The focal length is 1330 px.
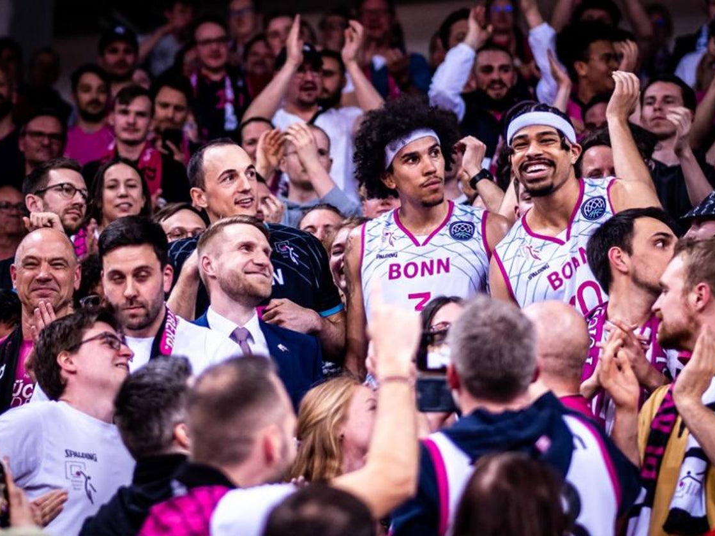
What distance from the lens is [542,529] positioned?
362 cm

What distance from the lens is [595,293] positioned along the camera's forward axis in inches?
267

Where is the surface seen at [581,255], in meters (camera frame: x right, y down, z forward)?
(1.17, -0.06, 6.93)

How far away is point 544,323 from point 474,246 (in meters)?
2.30

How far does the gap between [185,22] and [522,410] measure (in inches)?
369

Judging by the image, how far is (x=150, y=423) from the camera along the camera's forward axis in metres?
4.55

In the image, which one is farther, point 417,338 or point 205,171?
point 205,171

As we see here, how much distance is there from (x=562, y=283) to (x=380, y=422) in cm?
313

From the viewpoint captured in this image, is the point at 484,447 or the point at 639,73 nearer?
the point at 484,447

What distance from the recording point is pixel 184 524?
4.03m

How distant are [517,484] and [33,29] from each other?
10.9 meters

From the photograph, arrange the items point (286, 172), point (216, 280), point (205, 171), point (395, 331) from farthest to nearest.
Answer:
point (286, 172), point (205, 171), point (216, 280), point (395, 331)

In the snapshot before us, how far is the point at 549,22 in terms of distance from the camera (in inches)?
481

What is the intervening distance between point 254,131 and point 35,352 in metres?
4.02

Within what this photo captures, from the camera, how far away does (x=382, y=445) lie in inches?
154

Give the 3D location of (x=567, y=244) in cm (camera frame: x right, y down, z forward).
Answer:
(111, -13, 701)

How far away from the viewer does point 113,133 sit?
35.1 feet

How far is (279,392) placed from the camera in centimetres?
404

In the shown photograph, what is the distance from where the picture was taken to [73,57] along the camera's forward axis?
14712 millimetres

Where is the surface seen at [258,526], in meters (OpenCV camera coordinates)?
(-0.29, 0.76, 3.89)

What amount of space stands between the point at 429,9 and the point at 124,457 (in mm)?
9039

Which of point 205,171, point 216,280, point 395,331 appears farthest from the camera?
point 205,171

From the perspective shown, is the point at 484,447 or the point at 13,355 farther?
the point at 13,355
